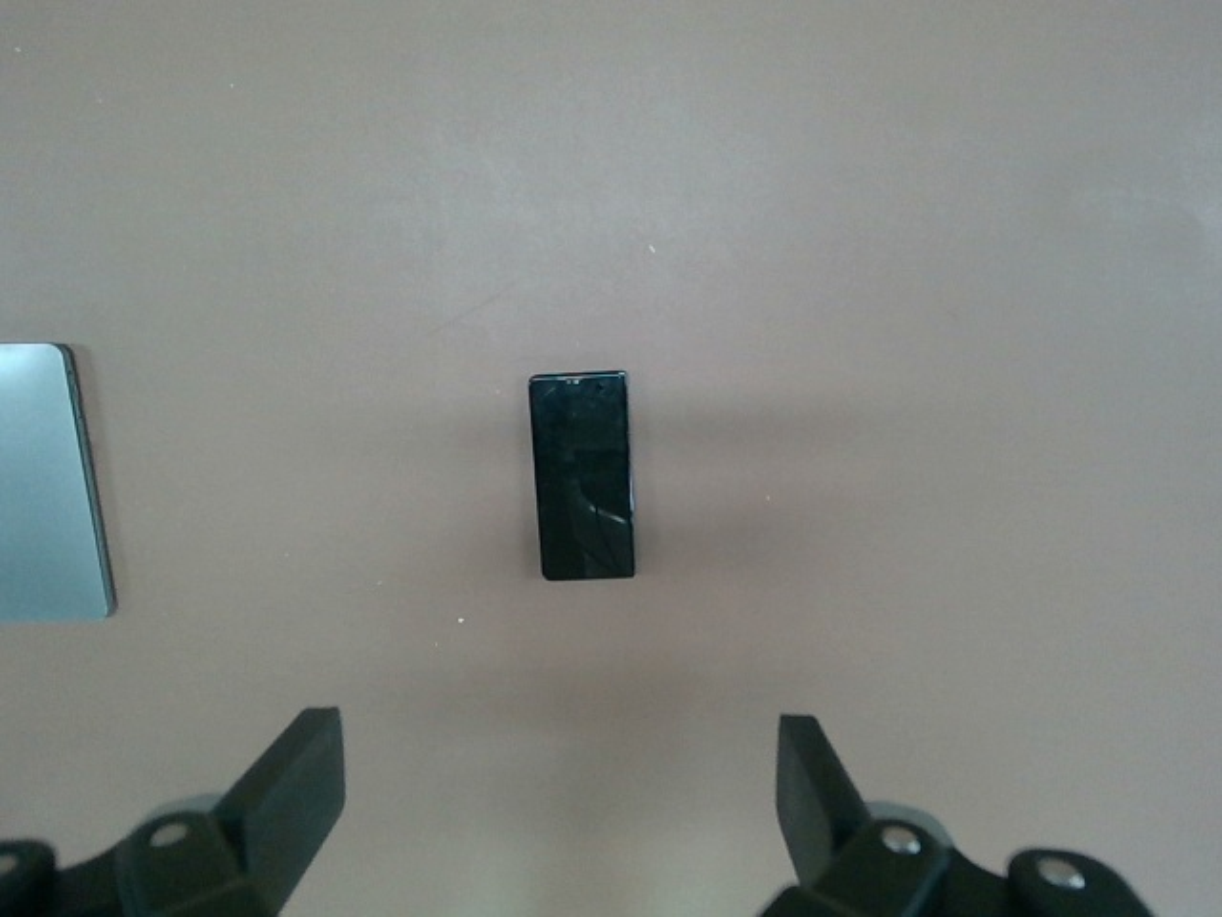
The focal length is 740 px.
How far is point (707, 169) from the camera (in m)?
0.51
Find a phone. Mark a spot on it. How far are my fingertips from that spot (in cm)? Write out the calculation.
Where the fingertips would meet: at (567, 730), depth ≈ 16.4 cm
Phone: at (579, 409), depth ≈ 53.8 cm
Forward = object depth - fingertip depth = 53.8 - 16.4 = 37.4 cm
Right of the fingertips ≈ -1.6 cm
Down from the fingertips ≈ -9.7 cm
Straight-line distance = √(forward² + right² + down²) = √(37.4² + (-1.6)² + (-9.7)²) = 38.7 cm
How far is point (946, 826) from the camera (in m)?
0.62
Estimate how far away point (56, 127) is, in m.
0.50
